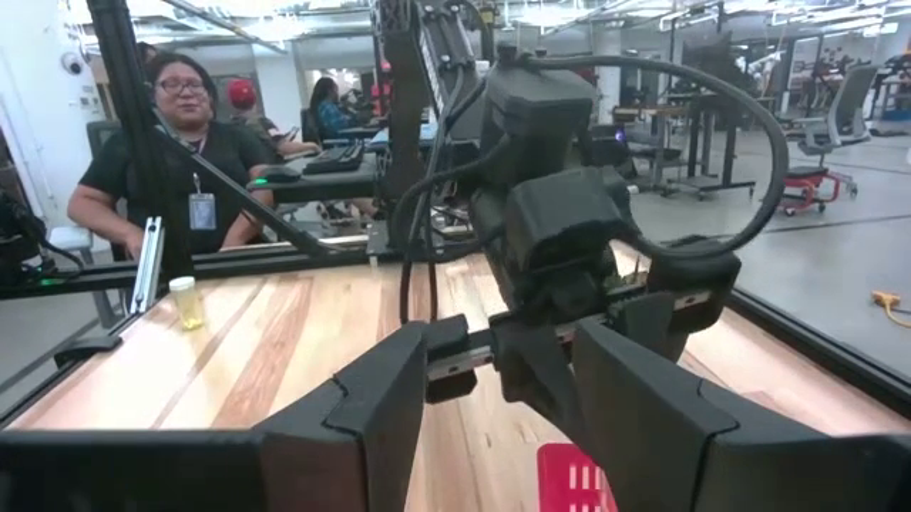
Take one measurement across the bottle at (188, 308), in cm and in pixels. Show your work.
Real size ≈ 6.5 cm
Edge pixels: (180, 278), (194, 327)
Size in the image = √((194 − 180)² + (327 − 278)²) = 51 px
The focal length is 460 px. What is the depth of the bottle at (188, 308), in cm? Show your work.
Depth = focal length × real size / size in the image = 460 × 6.5 / 51 = 58.6 cm
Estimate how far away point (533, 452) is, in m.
0.34
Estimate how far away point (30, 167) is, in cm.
314.0
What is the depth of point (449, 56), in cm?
40.2
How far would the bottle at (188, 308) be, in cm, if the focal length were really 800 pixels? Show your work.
Depth = focal length × real size / size in the image = 800 × 6.5 / 51 = 102.0 cm
